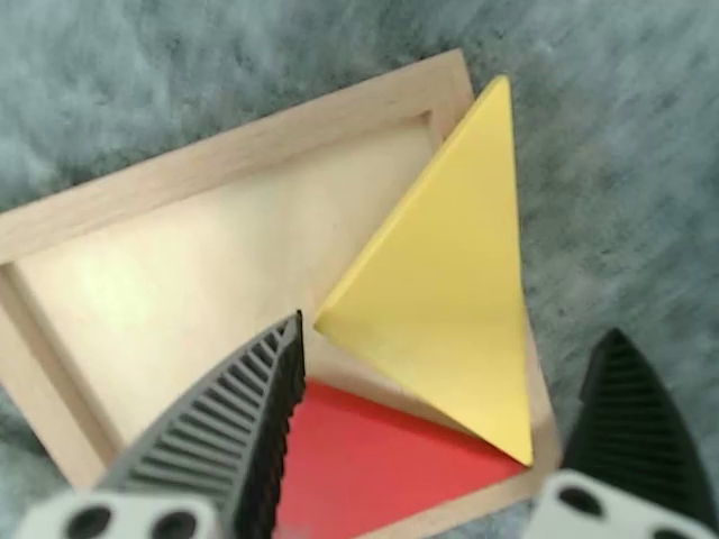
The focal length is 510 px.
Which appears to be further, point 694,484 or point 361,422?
point 361,422

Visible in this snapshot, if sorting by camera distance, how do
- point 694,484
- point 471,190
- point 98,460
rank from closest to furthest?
1. point 694,484
2. point 471,190
3. point 98,460

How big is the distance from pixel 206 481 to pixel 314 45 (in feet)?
0.25

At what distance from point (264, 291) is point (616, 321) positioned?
79mm

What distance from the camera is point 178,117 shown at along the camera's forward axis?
96 mm

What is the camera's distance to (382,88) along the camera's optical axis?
0.302 ft

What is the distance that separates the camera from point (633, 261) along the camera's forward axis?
0.11 metres

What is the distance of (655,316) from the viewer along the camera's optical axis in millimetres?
116

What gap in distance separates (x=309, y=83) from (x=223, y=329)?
0.180 feet

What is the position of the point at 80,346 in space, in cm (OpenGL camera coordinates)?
(-5.8, -1.8, -11.2)

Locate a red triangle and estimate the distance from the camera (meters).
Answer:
(382,472), 0.120 meters

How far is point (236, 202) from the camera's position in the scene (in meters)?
0.10

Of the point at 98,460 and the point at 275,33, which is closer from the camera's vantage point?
the point at 275,33

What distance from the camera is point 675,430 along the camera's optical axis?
0.09 m

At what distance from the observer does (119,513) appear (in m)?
0.07

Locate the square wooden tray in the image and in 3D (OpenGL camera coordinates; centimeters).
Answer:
(169,180), at (-3.4, 1.6, -9.7)

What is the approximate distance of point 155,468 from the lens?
0.08m

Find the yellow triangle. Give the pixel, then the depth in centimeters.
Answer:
[449,270], 10.3 centimeters

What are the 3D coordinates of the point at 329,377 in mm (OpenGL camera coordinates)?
(-4, -27, -118)

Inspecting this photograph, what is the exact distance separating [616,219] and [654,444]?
46 millimetres
